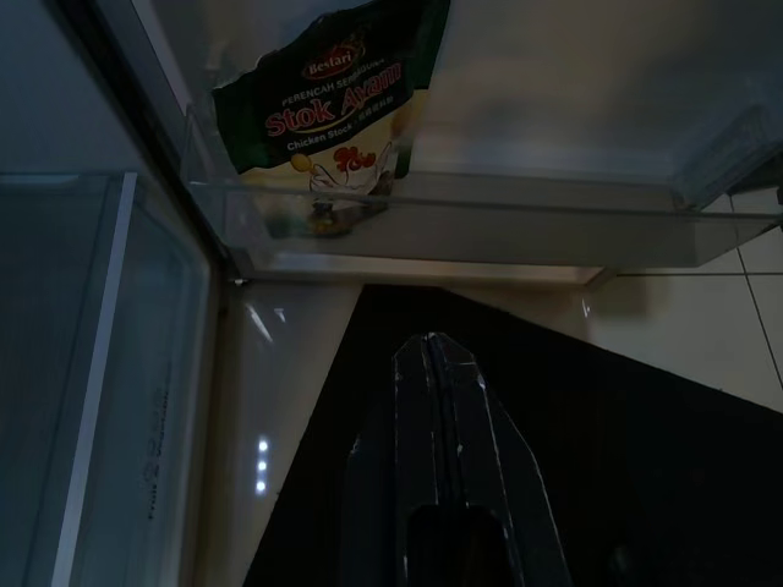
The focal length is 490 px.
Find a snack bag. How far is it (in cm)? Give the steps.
Pixel: (319, 121)
Endpoints: (247, 181), (435, 58)
Span in pixels = √((435 − 247)² + (181 − 58)²) = 225 px
Physical span ≈ 14.3 cm
Depth = focal length × physical span / span in pixels = 490 × 14.3 / 225 = 31.1 cm
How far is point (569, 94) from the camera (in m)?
0.366
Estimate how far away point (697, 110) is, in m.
0.383
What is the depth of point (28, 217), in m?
0.440
